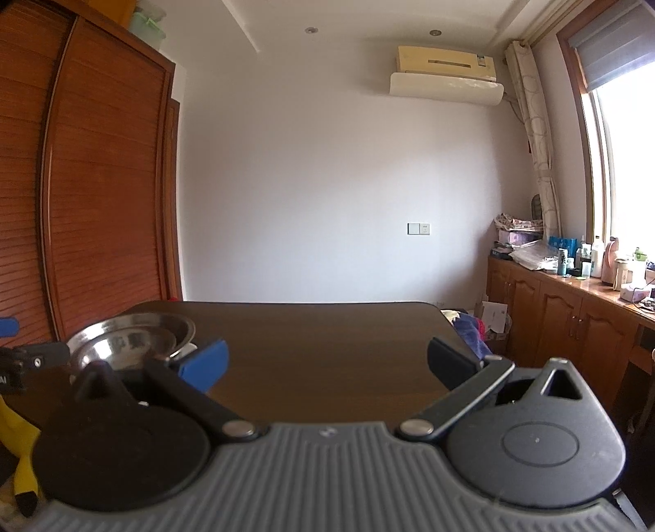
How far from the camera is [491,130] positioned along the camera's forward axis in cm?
185.3

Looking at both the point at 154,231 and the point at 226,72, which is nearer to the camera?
the point at 154,231

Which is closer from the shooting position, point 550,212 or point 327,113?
point 550,212

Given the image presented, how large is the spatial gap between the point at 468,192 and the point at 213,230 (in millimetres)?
1927

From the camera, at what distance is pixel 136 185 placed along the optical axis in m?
1.065

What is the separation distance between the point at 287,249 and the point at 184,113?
4.859 ft

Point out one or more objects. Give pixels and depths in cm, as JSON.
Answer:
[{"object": "low wooden cabinet", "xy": [572, 328], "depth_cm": 100.9}]

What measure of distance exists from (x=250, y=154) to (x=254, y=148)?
0.172ft

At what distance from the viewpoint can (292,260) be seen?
2.192m

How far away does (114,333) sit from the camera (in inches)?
9.76

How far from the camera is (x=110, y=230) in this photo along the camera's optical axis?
3.029 feet

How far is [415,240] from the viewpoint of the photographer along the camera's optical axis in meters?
2.067

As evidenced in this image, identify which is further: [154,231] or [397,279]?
[397,279]

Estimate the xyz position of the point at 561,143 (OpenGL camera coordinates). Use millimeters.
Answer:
(1478, 801, -1383)

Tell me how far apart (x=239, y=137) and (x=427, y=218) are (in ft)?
4.980

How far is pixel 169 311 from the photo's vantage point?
554 millimetres

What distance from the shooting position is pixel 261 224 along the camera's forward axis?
217.3 centimetres

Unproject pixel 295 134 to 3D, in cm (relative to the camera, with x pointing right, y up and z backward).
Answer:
(-24.8, 97.0, -203.6)
